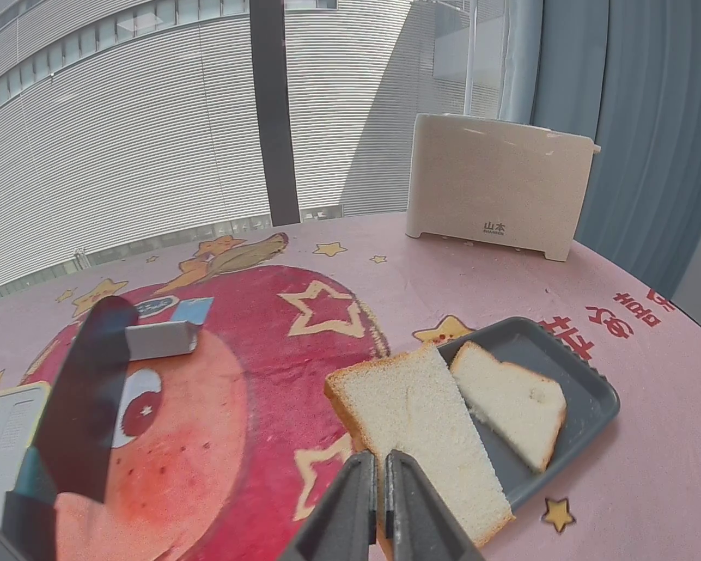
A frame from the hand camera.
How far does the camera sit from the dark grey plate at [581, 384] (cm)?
approx. 15.4 centimeters
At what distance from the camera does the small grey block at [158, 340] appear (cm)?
approx. 20.0 centimeters
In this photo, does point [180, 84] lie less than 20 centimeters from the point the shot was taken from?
nope
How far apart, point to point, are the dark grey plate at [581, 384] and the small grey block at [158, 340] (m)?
approx. 0.318 meters
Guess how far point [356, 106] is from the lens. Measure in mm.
approx. 654 millimeters
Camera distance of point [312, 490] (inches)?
approx. 4.7 inches
